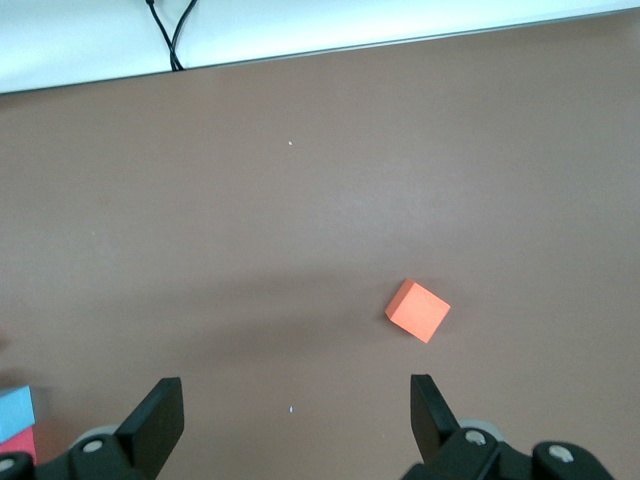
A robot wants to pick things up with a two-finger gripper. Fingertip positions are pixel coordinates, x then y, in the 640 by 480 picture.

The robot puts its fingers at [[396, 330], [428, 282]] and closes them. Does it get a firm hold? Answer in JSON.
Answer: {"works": true}

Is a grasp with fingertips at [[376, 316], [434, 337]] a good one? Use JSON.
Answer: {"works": true}

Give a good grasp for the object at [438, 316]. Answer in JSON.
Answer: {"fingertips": [[398, 329], [429, 286]]}

